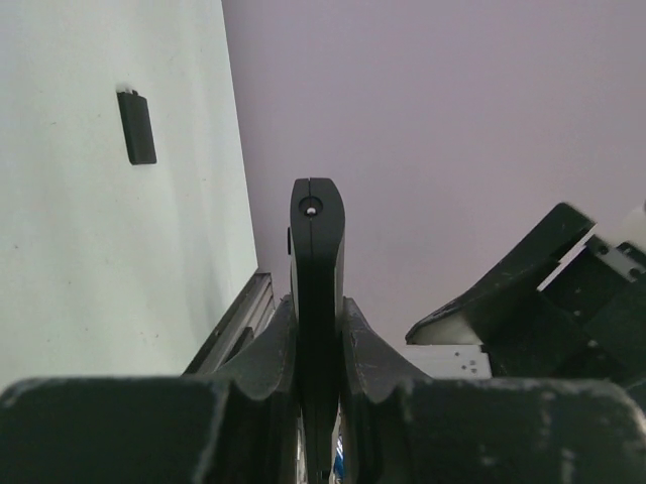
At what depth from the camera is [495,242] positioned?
76.7 centimetres

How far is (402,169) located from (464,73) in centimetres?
19.8

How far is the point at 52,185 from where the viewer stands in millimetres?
227

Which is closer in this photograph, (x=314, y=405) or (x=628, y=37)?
(x=314, y=405)

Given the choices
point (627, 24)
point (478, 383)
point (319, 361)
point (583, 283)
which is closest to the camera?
point (478, 383)

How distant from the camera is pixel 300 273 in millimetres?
87

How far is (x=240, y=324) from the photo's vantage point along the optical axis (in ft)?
1.896

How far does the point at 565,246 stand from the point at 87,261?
29.1 cm

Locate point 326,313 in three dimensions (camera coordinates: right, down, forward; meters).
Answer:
(0.000, 0.016, 0.093)

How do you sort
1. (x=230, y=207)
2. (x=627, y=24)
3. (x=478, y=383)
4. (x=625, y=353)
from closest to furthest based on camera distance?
(x=478, y=383), (x=625, y=353), (x=230, y=207), (x=627, y=24)

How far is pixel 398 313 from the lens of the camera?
81.3cm

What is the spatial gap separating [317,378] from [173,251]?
0.319 m

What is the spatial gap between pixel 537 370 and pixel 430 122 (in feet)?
1.889

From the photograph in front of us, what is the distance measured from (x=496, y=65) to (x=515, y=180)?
209 millimetres

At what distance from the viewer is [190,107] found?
1.483ft

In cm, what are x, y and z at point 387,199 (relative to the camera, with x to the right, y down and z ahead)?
(11.6, -8.8, 75.5)

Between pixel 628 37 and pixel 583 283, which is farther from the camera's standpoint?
pixel 628 37

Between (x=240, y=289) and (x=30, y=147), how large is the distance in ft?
1.353

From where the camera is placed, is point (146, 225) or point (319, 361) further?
point (146, 225)

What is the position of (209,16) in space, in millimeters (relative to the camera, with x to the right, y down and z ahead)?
(-164, -321, 548)

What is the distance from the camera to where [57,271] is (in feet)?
0.738

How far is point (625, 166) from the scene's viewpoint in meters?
0.717

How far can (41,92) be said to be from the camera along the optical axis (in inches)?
8.78
